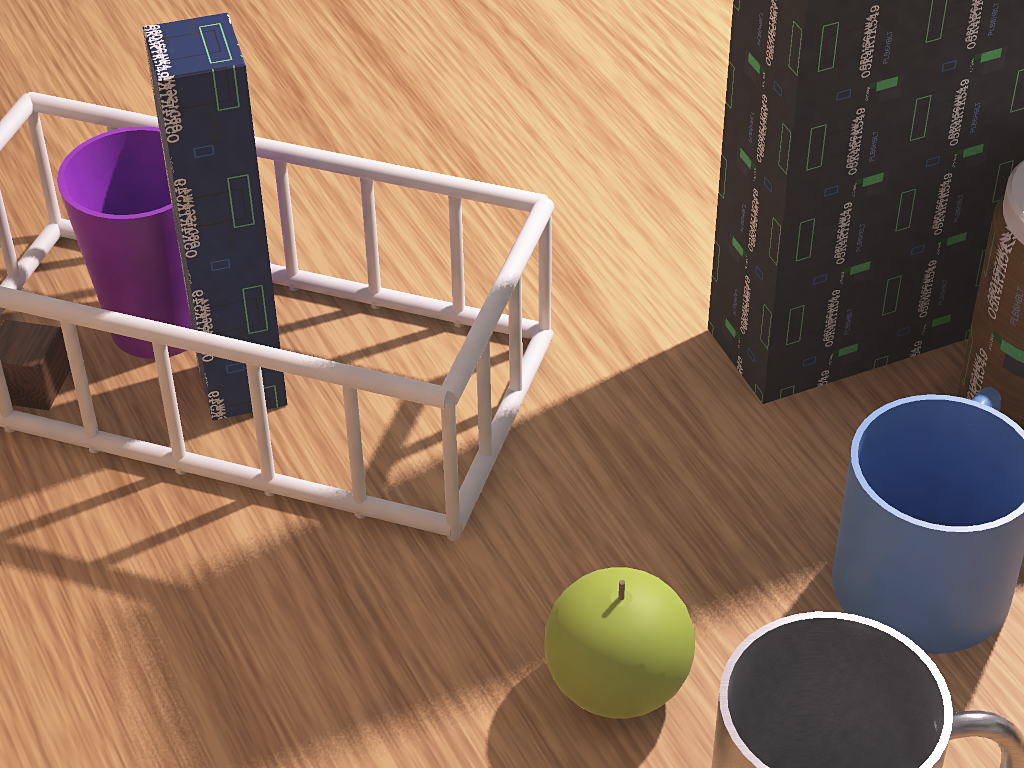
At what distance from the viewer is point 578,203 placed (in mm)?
1127

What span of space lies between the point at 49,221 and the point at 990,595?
54.4cm

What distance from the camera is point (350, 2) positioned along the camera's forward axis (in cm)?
127.3

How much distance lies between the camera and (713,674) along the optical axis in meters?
0.891

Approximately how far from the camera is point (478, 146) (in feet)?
3.824

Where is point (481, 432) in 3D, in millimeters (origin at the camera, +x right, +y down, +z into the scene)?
(-15, 23, 962)

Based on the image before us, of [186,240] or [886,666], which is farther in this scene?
[186,240]

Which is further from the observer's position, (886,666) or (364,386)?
(364,386)

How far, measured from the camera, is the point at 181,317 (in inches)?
40.33

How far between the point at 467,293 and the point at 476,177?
0.099m

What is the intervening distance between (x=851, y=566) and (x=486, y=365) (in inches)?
7.43

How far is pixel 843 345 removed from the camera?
3.301 ft

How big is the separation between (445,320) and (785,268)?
0.195 meters

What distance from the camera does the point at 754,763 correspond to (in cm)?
72.7

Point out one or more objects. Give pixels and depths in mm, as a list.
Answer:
- cup (127, 244): 975 mm
- box (216, 199): 914 mm

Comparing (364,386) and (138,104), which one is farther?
(138,104)

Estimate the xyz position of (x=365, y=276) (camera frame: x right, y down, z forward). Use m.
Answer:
(-0.079, -0.058, 1.085)

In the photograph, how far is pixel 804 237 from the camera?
942 millimetres
